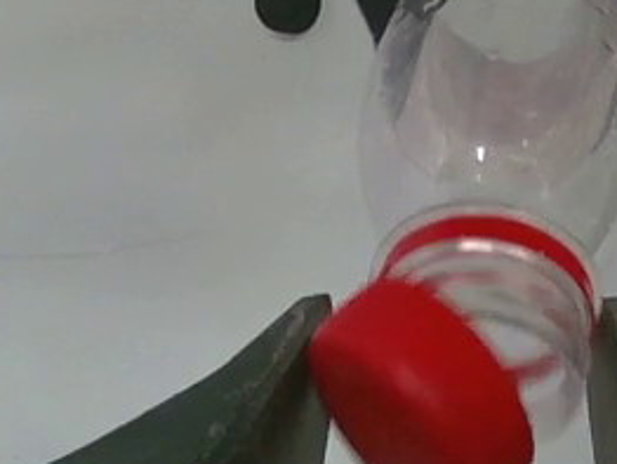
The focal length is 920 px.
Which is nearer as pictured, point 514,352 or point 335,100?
point 514,352

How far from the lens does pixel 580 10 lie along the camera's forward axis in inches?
5.84

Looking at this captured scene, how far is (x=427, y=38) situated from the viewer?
149mm

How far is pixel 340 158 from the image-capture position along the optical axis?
438 millimetres

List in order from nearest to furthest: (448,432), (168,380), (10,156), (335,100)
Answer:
(448,432) → (335,100) → (168,380) → (10,156)

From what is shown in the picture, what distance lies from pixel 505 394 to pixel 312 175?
34.5 centimetres

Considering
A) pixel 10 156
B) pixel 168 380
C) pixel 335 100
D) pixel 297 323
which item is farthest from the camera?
pixel 10 156

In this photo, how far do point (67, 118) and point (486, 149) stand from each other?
42.9 cm

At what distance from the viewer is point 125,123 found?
0.509 m

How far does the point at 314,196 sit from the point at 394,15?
283 millimetres

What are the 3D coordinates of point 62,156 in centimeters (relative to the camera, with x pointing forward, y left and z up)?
(53.9, 13.4, 4.2)

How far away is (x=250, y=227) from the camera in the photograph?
473 mm

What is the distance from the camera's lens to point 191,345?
0.507m

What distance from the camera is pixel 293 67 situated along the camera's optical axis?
44.6 cm

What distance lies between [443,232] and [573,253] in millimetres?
19

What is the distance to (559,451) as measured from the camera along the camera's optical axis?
399mm

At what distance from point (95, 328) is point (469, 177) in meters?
0.438

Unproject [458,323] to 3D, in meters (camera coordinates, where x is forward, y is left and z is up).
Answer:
(0.112, -0.018, -0.011)

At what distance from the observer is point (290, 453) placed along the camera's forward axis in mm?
123

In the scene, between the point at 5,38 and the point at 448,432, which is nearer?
the point at 448,432

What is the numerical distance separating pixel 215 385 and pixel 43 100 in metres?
0.460

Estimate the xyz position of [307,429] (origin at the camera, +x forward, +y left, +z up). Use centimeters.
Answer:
(13.0, 0.0, -2.7)

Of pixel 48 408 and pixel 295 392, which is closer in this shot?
pixel 295 392
